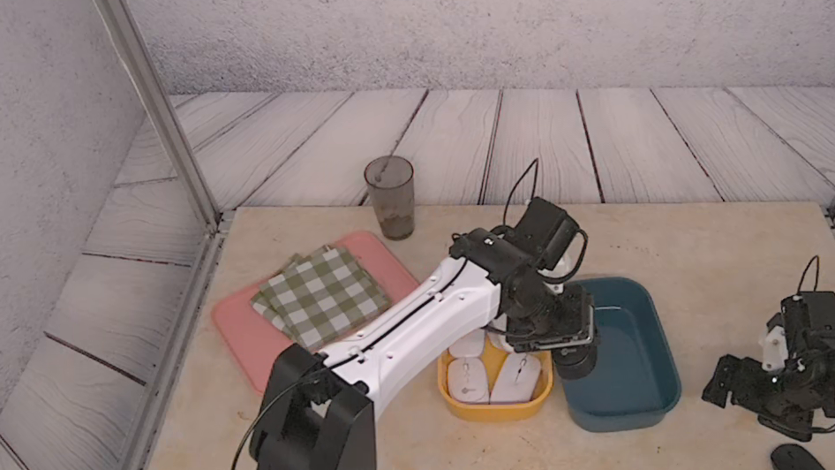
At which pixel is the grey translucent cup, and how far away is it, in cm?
(391, 178), 118.0 cm
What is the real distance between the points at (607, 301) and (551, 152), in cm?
30.3
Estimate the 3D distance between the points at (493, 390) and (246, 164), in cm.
61.3
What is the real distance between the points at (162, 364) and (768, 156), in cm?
110.1
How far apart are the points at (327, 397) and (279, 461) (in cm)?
6.2
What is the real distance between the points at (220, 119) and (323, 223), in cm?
24.9
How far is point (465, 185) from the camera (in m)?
1.231
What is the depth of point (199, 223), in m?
1.264
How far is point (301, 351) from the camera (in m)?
0.539
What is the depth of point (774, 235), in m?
1.219
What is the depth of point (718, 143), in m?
1.173
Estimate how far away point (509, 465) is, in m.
0.924
